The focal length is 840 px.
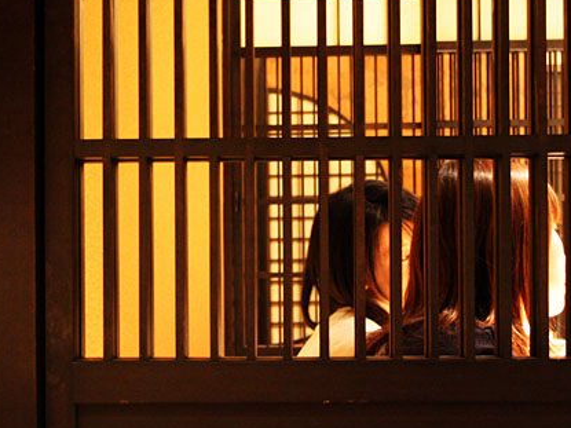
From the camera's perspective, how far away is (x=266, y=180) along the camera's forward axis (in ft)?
9.53

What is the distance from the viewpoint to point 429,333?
2.50ft

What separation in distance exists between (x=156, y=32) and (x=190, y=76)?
28 cm

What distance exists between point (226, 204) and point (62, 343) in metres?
0.21

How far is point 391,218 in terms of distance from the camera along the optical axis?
76cm

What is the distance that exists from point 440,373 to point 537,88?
27cm

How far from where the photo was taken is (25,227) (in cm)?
72

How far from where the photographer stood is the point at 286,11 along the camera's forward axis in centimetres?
75

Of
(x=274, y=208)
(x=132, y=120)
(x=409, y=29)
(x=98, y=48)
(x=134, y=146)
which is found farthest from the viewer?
(x=274, y=208)

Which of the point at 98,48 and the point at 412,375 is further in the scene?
the point at 98,48

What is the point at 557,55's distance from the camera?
3.00 m

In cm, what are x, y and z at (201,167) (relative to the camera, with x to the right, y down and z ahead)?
(-26, -15, 261)

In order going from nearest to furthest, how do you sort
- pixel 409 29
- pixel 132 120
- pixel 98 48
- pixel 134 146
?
pixel 134 146
pixel 98 48
pixel 132 120
pixel 409 29

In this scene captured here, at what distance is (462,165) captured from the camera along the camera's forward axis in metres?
0.77

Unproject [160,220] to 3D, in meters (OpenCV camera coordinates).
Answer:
(-0.36, 0.02, 2.44)

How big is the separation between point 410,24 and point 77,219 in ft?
7.59

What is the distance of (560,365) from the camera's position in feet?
2.51

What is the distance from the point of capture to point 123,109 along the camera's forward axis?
2.18 meters

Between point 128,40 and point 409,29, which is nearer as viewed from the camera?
point 128,40

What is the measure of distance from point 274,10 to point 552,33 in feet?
3.03

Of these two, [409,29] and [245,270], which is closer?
[245,270]

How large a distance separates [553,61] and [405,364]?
2275 mm

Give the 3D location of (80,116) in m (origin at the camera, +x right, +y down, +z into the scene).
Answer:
(-0.19, -0.09, 0.76)
